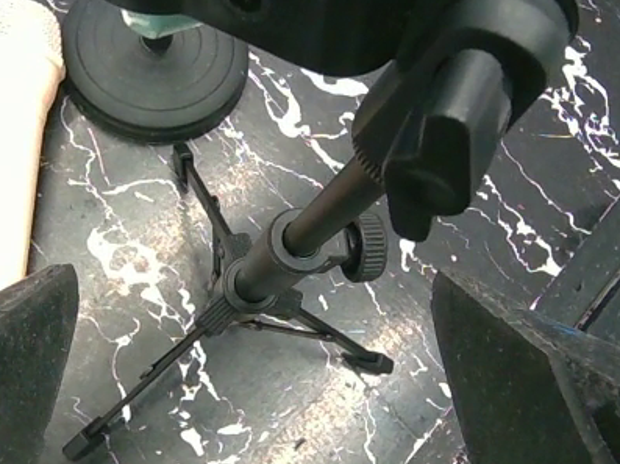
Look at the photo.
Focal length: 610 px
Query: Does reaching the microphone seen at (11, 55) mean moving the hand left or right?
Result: left
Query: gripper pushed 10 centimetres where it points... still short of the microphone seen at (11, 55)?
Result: yes
